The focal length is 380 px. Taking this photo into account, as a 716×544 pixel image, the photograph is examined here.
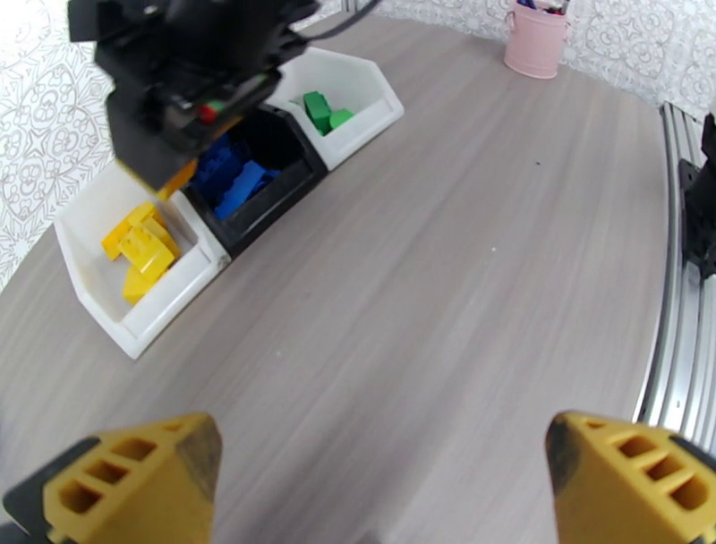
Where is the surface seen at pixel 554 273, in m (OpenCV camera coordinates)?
(0.157, 0.010, 0.298)

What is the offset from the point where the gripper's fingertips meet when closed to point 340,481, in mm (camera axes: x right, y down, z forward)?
(-24, 97, 125)

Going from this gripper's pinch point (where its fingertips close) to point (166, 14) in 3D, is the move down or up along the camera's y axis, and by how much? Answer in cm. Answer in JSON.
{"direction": "up", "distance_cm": 15.1}

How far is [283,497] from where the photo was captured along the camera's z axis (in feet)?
0.683

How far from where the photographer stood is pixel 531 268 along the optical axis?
302 millimetres

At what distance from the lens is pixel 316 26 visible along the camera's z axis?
0.675 m

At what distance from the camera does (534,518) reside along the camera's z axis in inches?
7.36

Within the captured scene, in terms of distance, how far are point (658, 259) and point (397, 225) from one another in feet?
0.910

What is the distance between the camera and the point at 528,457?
214mm

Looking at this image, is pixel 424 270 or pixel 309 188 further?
pixel 309 188

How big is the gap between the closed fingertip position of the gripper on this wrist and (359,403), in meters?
0.165

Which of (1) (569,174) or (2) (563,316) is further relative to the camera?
(1) (569,174)

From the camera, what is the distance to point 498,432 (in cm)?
22.8

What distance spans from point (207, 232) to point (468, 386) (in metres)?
0.230

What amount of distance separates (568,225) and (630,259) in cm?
7.6

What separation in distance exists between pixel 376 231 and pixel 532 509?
0.862ft

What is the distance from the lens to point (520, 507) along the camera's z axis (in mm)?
193

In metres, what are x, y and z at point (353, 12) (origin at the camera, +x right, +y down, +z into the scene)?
(-0.046, -0.584, 0.732)

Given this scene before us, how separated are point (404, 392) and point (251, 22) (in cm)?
23.7

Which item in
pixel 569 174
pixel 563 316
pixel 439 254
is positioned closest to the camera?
pixel 563 316

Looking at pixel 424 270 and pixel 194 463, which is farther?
pixel 424 270

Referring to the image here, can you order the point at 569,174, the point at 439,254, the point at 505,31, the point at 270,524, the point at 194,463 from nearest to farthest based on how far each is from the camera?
the point at 194,463
the point at 270,524
the point at 439,254
the point at 569,174
the point at 505,31

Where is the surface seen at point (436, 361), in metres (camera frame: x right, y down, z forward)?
(0.046, 0.072, 0.262)

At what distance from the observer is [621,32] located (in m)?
0.465

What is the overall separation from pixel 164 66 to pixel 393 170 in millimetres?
279

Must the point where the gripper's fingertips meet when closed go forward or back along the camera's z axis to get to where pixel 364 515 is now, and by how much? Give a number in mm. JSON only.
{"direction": "forward", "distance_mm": 110}

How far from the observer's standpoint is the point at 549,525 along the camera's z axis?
0.595ft
